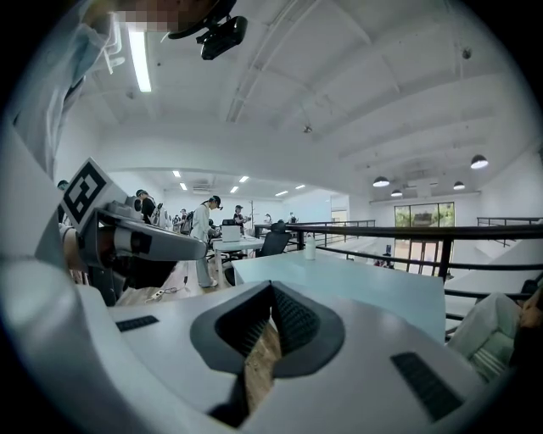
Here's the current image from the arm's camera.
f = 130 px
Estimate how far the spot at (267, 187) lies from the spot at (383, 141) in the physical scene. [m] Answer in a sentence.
Measured point to point, the spot at (383, 141) and the spot at (267, 187) are 4.708 metres apart.

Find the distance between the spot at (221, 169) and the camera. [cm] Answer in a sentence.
In this image, the depth of the spot at (221, 169) is roughly 250.6 centimetres.

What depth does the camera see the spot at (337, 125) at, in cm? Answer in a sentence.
The camera is separated from the spot at (337, 125) by 293.5 centimetres.

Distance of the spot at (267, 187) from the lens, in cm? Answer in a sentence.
From where the picture was taken, the spot at (267, 187) is about 555.9 centimetres away.

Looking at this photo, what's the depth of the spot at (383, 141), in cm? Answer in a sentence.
The distance from the camera to the spot at (383, 141) is 292.4 centimetres.

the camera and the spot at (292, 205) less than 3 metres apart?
No

